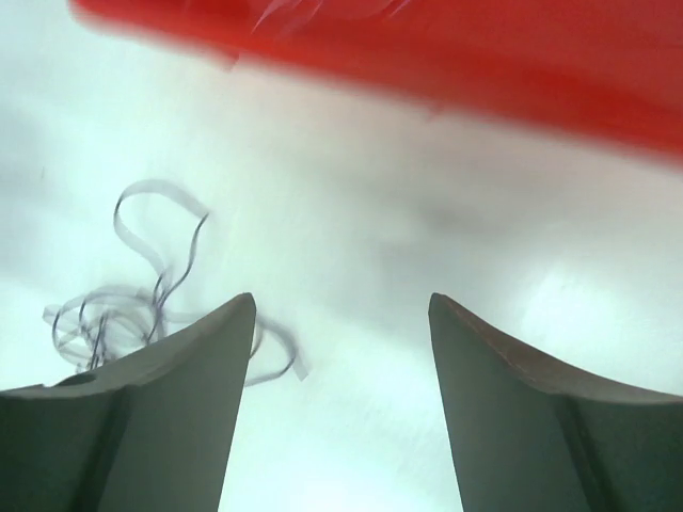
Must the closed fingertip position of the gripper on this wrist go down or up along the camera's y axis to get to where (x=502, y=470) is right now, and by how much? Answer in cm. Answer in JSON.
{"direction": "down", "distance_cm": 2.5}

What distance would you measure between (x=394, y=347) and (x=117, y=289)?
23.9 cm

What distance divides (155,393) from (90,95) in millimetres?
364

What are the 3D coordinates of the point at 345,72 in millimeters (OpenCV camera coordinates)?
(2, -125, 273)

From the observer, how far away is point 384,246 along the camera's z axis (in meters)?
0.28

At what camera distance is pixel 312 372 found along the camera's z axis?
0.30 meters

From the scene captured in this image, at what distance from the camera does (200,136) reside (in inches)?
12.44

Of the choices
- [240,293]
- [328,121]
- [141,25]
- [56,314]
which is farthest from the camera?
[56,314]

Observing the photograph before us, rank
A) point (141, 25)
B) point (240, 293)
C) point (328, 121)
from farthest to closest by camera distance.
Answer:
point (240, 293), point (328, 121), point (141, 25)

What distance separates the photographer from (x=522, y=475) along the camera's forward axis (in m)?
0.07

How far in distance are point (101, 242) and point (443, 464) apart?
0.32 metres

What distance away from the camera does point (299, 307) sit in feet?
0.99

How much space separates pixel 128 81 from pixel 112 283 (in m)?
0.17

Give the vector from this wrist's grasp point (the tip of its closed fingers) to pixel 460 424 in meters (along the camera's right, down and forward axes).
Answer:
(0.034, 0.028, -0.035)

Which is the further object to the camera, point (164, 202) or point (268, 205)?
point (164, 202)

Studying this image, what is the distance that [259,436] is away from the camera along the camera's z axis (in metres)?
0.32

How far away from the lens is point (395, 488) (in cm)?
28.9

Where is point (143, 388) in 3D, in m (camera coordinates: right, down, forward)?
(-0.034, 0.022, 0.070)

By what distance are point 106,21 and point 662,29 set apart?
0.31 metres

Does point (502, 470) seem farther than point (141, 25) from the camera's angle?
No

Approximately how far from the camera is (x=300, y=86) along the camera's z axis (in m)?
0.29

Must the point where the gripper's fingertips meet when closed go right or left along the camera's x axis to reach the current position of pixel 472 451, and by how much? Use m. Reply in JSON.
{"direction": "right", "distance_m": 0.034}

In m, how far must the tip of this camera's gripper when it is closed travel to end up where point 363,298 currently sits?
0.14

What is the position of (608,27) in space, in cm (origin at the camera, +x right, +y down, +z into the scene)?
(14.6, -12.8, 22.5)

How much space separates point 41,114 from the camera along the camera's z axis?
1.195ft

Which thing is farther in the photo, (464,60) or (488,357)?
(464,60)
